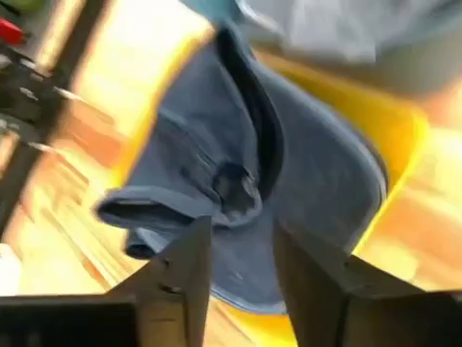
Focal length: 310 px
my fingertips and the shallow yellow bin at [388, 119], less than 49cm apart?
yes

